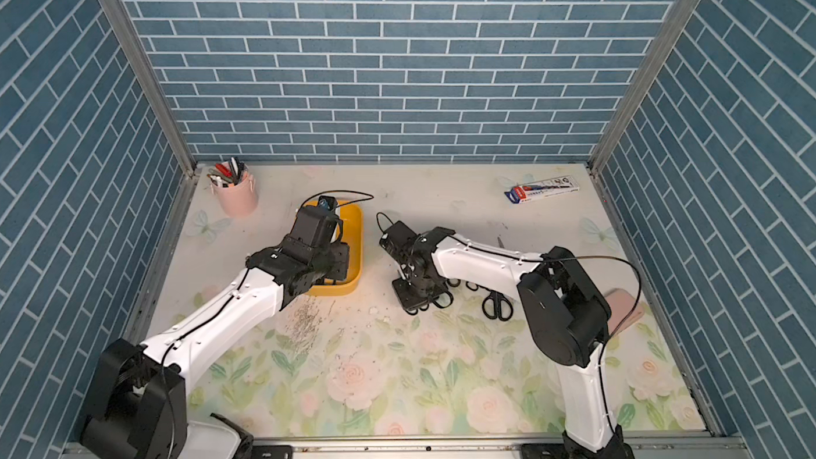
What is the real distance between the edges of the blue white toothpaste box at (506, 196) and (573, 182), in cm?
19.4
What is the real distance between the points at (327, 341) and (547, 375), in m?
0.454
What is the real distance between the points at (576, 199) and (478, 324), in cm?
48.5
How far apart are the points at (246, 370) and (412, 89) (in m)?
0.745
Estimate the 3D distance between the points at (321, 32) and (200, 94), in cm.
36.3
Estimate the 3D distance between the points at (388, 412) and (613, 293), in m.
0.561
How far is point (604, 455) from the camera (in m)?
0.638
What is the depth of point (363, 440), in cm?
79.5
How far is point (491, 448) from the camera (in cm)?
79.0
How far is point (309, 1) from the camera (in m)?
0.907
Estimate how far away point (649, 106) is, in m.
1.044
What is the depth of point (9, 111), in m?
0.662
